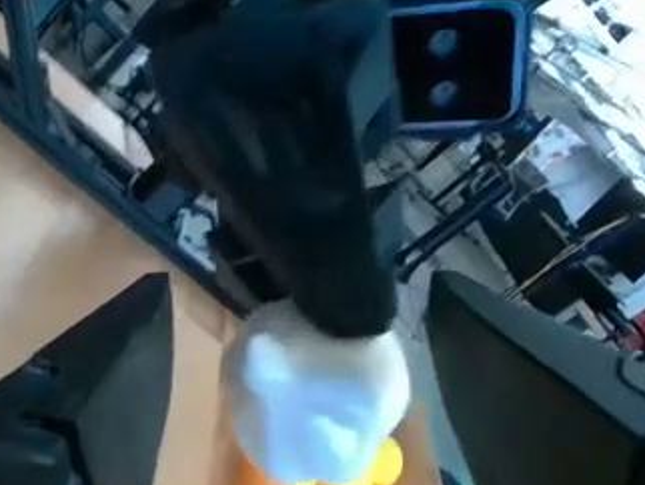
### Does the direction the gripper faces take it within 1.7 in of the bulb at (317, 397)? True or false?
True.

